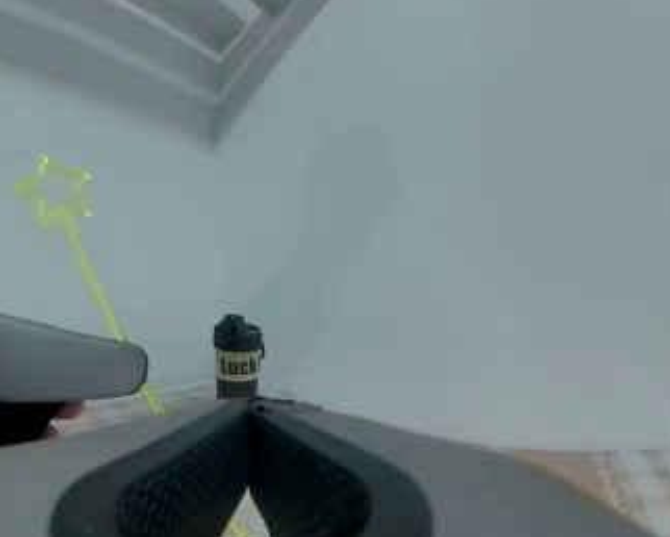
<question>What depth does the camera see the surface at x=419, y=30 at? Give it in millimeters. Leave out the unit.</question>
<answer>594</answer>
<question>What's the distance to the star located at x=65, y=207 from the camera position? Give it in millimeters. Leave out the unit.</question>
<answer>482</answer>
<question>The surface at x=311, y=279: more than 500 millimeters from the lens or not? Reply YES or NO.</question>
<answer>YES</answer>
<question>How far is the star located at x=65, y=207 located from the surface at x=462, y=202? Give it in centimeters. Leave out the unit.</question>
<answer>78.2</answer>
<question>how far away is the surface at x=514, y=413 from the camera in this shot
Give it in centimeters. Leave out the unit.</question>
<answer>49.7</answer>
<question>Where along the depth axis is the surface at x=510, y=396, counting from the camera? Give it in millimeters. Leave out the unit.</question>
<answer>504</answer>
